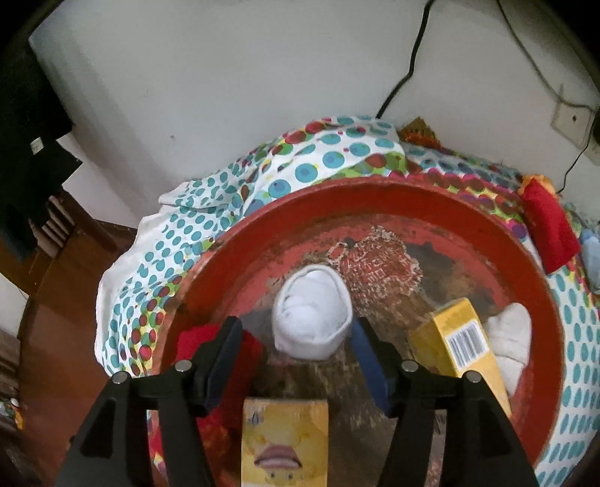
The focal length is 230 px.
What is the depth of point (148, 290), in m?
0.34
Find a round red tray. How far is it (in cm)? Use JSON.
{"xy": [413, 191], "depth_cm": 18.3}
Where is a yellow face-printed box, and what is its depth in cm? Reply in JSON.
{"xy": [285, 442], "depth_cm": 10.0}
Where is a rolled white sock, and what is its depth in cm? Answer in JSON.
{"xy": [311, 315], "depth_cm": 13.4}
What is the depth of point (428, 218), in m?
0.19
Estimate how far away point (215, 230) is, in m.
0.40
